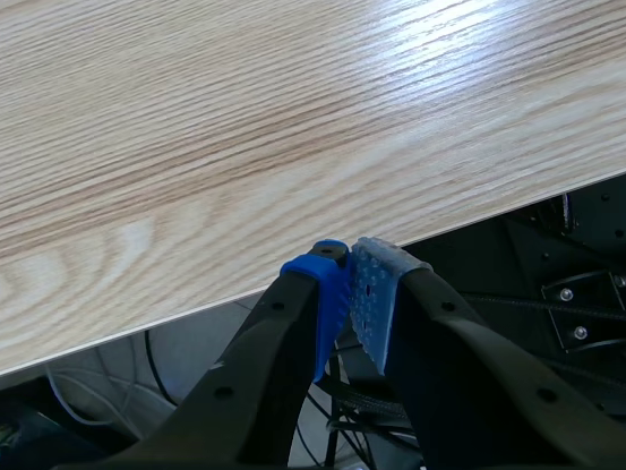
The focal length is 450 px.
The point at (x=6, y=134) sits 15.3 centimeters from the camera.
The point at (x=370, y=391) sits 35.1 centimeters from the camera.
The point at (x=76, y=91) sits 15.2 centimeters from the camera.
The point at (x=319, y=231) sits 14.1 centimeters from the camera.
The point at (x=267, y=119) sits 14.6 centimeters from the camera.
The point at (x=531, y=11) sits 14.3 centimeters from the camera.
